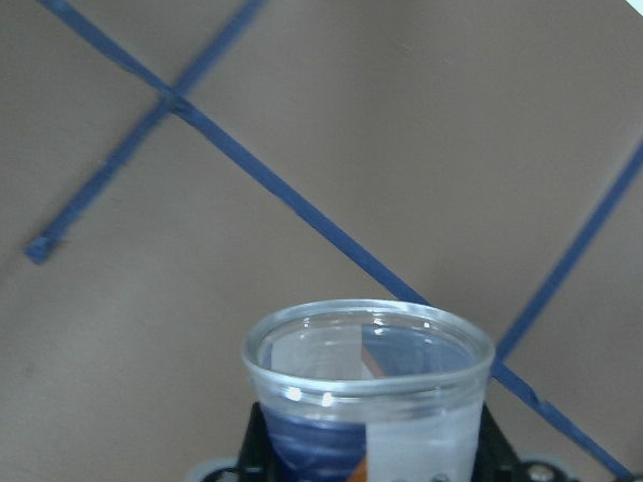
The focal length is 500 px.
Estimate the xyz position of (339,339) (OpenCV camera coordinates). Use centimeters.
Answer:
(0.7, 3.7, 18.5)

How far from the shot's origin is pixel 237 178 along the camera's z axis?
0.290m

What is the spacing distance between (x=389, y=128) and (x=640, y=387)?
0.229 metres

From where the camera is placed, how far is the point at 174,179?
0.286 m

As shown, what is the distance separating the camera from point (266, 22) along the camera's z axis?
0.294m

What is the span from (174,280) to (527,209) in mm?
217

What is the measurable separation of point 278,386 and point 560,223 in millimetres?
249

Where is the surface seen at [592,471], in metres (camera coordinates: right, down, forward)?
(0.170, 0.145, 0.307)

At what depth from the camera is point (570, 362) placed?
30.8cm

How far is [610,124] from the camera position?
0.314 meters

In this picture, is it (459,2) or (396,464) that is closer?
(396,464)

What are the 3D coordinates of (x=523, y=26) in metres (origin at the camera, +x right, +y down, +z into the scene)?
(0.127, -0.135, 0.310)

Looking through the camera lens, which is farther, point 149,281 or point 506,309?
point 506,309

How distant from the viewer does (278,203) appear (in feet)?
0.959

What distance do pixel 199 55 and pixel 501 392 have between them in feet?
0.885

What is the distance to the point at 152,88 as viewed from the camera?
287 mm

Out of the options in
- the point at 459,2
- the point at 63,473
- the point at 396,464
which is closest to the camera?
the point at 396,464

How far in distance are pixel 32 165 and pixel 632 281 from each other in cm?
36.6

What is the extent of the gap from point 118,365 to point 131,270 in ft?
0.175

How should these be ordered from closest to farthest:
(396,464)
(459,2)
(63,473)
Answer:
(396,464), (63,473), (459,2)

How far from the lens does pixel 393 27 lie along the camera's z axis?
30.2cm

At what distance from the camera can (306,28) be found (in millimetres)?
296

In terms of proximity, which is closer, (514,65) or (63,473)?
(63,473)
